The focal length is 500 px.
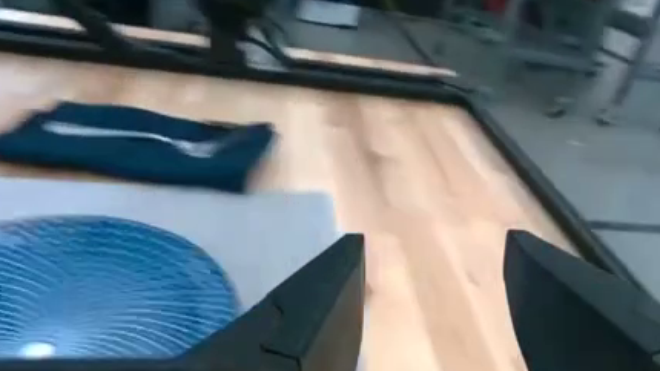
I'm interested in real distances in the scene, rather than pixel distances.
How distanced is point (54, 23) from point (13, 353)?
1.919ft

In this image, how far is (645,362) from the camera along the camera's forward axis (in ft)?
0.181

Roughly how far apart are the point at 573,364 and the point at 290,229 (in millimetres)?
373

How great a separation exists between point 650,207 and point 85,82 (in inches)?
98.47

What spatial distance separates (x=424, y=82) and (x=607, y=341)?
76.0cm

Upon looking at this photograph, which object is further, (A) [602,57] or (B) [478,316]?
(A) [602,57]

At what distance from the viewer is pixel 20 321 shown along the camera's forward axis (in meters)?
0.314

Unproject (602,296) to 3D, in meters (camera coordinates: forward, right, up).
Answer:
(0.070, 0.040, -0.016)

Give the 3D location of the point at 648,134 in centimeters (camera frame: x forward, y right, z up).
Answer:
(314.5, 216.3, 34.6)

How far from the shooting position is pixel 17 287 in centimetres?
33.5

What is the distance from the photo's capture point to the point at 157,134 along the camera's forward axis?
0.529 m

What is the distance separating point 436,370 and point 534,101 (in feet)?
11.030

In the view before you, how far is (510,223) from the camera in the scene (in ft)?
1.636

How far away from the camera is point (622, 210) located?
222.0cm

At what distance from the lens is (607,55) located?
341.8 cm

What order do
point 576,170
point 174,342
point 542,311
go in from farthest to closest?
point 576,170 > point 174,342 > point 542,311

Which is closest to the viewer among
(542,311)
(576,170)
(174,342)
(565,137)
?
(542,311)

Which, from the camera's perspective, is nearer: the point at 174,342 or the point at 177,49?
the point at 174,342

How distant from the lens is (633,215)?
2204mm

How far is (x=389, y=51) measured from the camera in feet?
10.803

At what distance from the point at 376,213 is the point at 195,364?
446mm

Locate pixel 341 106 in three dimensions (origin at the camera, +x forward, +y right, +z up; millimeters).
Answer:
(690, 18, 110)

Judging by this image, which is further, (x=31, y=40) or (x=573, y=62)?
(x=573, y=62)
